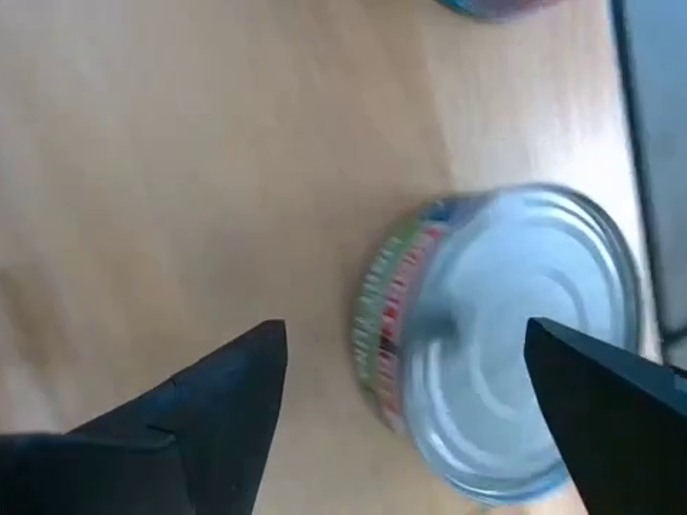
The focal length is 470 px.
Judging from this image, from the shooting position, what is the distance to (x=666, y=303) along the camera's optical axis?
1.23 m

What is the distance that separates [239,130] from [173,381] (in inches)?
2.59

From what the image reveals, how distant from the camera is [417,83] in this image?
136 mm

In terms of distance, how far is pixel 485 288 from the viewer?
121 mm

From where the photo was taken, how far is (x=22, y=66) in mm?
99

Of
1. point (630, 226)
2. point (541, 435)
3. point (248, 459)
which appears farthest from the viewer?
point (630, 226)

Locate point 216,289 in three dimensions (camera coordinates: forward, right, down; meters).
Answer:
(0.117, -0.031, 0.008)

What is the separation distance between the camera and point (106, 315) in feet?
0.35

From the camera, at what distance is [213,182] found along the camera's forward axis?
0.12 metres

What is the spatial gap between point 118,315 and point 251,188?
0.141ft

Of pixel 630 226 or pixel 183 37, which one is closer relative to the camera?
pixel 183 37

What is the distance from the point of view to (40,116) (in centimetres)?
10.0

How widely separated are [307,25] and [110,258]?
0.08 meters

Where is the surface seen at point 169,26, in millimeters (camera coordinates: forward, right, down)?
(109, -40, -53)

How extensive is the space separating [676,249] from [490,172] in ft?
4.53

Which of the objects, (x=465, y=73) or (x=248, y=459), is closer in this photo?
(x=248, y=459)

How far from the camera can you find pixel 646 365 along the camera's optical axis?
0.08m
